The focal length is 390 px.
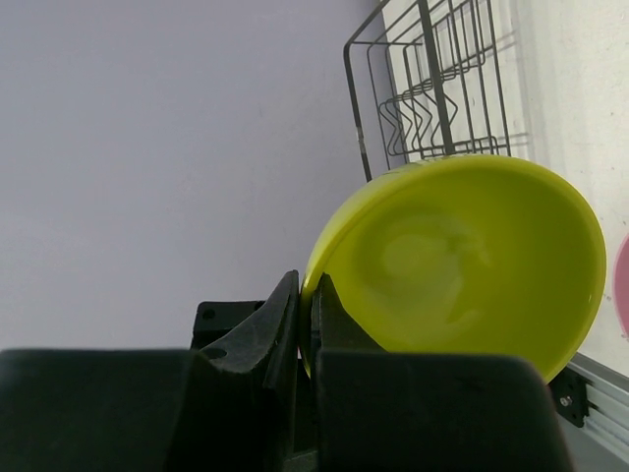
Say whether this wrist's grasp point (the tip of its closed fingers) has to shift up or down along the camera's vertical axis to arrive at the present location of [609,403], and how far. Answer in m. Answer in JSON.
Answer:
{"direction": "down", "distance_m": 0.167}

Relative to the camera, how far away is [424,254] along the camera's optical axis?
7.09 inches

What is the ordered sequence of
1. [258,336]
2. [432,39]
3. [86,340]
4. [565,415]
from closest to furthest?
[258,336] < [432,39] < [565,415] < [86,340]

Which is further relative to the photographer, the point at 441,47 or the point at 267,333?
the point at 441,47

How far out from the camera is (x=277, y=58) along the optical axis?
696mm

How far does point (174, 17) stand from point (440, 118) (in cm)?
51.5

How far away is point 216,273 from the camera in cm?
71.9

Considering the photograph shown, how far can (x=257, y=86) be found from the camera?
2.278ft

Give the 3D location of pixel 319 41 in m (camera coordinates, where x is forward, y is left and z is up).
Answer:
(0.708, 0.004, 0.354)

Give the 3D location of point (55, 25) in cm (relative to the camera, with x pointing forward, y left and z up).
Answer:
(61.5, 42.9, 33.6)

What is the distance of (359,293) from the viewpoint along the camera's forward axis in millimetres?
177

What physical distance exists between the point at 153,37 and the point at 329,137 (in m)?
0.345

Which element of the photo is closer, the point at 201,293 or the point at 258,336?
the point at 258,336

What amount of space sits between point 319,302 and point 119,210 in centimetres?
66.5

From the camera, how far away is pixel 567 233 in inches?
5.81

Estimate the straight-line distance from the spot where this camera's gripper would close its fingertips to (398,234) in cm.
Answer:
5.1

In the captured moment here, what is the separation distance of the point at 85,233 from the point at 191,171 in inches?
8.25

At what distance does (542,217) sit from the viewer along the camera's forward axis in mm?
151

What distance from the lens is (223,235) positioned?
0.713 meters

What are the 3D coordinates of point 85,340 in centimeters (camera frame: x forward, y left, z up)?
(68.2, 42.1, -19.0)

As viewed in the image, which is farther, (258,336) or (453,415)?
(258,336)

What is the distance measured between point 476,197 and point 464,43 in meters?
0.423

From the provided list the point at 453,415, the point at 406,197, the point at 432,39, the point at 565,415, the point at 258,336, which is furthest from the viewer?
the point at 565,415

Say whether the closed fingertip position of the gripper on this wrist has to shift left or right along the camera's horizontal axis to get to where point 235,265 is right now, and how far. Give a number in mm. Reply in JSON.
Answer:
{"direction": "left", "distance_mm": 157}

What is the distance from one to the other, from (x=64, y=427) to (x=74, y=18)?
31.14 inches

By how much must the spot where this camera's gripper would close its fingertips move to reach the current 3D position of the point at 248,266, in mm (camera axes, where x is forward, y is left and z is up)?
(581, 134, -43)

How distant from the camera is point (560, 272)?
157 millimetres
